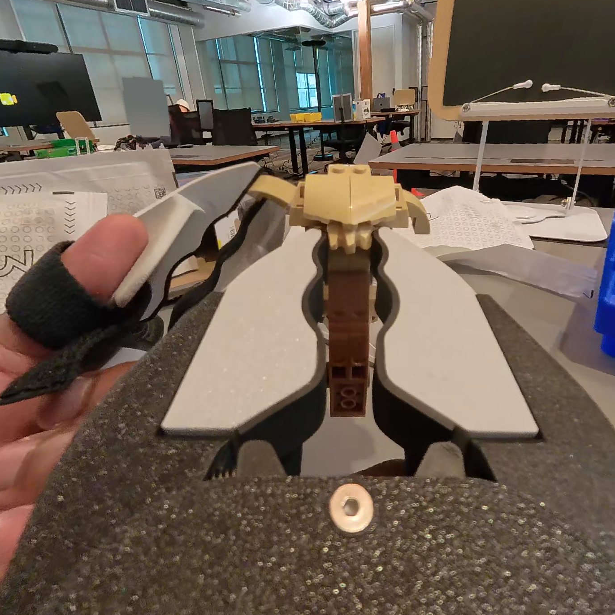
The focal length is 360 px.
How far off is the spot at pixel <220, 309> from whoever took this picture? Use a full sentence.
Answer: Measured from the camera, the spot at pixel <220, 309> is 9.3 centimetres away.
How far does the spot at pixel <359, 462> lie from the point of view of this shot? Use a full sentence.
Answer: From where the picture was taken, the spot at pixel <359, 462> is about 20.9 centimetres away.
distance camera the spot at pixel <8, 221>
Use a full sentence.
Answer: The range from the camera to the spot at pixel <8, 221> is 37.2 centimetres.
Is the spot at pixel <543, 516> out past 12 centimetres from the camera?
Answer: No.
